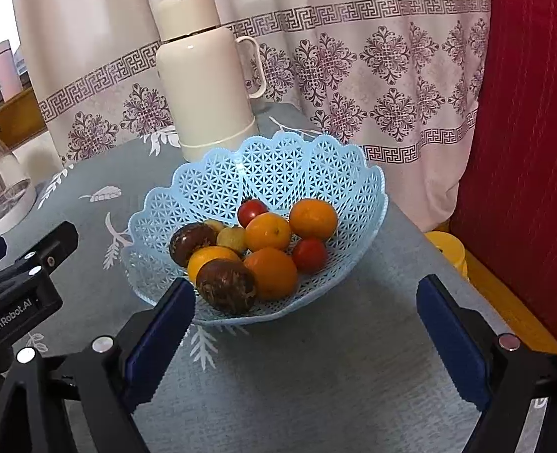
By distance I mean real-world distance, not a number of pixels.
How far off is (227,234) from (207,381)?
0.397ft

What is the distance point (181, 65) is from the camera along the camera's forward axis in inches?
13.81

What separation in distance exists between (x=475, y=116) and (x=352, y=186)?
0.886m

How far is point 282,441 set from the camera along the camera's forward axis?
0.141 metres

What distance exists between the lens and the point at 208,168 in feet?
1.031

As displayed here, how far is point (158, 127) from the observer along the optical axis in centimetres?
62.4

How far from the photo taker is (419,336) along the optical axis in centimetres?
16.9

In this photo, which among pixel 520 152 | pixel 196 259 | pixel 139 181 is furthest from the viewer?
pixel 520 152

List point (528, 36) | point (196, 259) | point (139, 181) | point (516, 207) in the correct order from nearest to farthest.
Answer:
point (196, 259) → point (139, 181) → point (528, 36) → point (516, 207)

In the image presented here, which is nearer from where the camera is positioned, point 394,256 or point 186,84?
point 394,256

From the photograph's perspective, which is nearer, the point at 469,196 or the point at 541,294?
the point at 541,294

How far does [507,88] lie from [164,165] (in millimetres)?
955

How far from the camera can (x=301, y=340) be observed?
0.193 metres

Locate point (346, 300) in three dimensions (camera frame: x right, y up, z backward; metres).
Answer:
(0.047, -0.052, -0.209)

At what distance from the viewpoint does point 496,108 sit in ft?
2.429

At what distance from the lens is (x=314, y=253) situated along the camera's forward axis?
22.5 centimetres

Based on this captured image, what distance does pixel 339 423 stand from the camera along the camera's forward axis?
14.2 cm

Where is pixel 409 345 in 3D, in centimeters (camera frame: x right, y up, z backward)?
(7.8, -7.5, -16.7)

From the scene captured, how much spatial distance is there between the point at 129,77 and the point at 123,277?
0.481m

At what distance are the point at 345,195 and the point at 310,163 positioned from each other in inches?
2.23

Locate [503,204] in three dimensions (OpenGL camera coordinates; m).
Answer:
(0.740, 0.054, -0.814)

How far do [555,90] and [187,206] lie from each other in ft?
2.977

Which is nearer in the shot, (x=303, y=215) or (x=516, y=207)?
(x=303, y=215)
